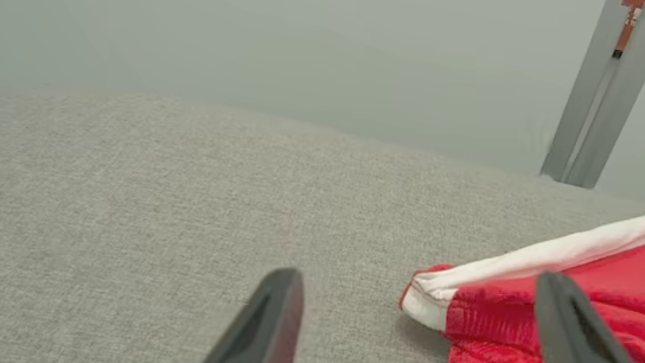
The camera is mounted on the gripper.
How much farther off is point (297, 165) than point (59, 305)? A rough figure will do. 133 mm
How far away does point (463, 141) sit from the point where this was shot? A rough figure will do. 755 mm
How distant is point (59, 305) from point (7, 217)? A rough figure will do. 74 mm
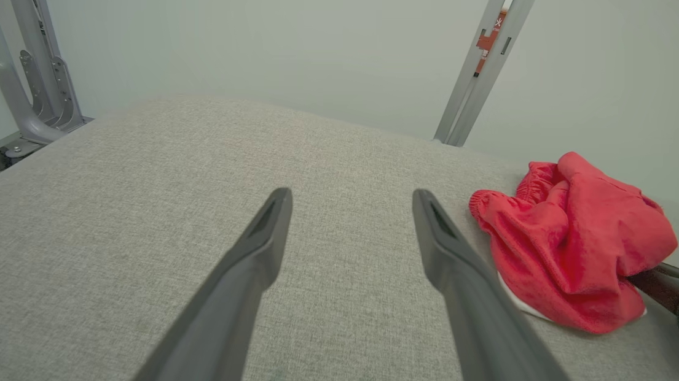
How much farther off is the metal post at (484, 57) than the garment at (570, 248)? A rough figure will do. 411 mm
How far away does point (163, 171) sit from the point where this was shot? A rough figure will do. 273 mm
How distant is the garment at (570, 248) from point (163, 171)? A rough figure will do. 344 mm
